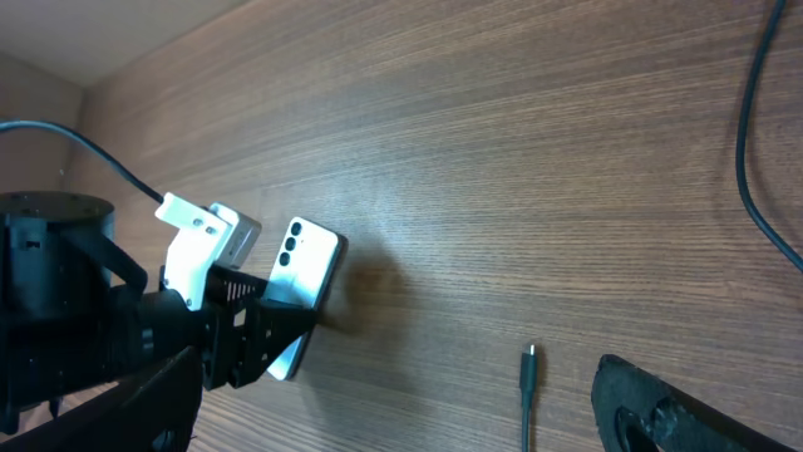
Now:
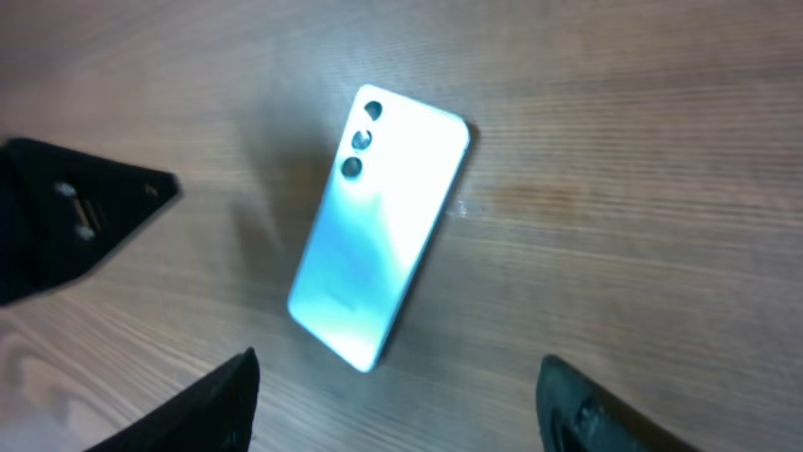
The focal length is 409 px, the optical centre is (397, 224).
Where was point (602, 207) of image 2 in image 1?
[411, 282]
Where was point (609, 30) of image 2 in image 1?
[414, 192]
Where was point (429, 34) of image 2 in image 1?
[337, 189]
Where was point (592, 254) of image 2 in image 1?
[407, 307]
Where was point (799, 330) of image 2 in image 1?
[489, 341]
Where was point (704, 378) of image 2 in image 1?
[455, 372]
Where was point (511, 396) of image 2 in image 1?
[370, 395]
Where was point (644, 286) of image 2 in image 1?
[429, 324]
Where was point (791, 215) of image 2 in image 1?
[484, 283]
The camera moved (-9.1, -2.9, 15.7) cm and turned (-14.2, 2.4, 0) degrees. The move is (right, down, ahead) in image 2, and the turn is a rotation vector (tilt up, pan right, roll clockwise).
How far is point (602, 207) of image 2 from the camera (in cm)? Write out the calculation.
In image 1: (411, 282)
Lens distortion: small
With the camera's turn undone = (411, 282) rotated by (14.2, -2.4, 0) degrees = (394, 180)
Parallax in x = 394 - 602 = -208 px
Pixels from centre = 394 - 397 = -3 px
Depth = (focal length × move right - pixels from centre × move ahead) / parallax = (409 × (-9.1) - (-3) × 15.7) / (-208) = (-3721.9 - (-47.1)) / (-208) = -3674.8 / (-208) = 17.7 cm
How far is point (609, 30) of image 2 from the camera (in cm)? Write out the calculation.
In image 1: (414, 192)
Lens distortion: small
With the camera's turn undone = (414, 192) rotated by (14.2, -2.4, 0) degrees = (397, 86)
Parallax in x = 397 - 609 = -212 px
Pixels from centre = 397 - 397 = 0 px
Depth = (focal length × move right - pixels from centre × move ahead) / parallax = (409 × (-9.1) - 0 × 15.7) / (-212) = (-3721.9 - 0) / (-212) = -3721.9 / (-212) = 17.6 cm
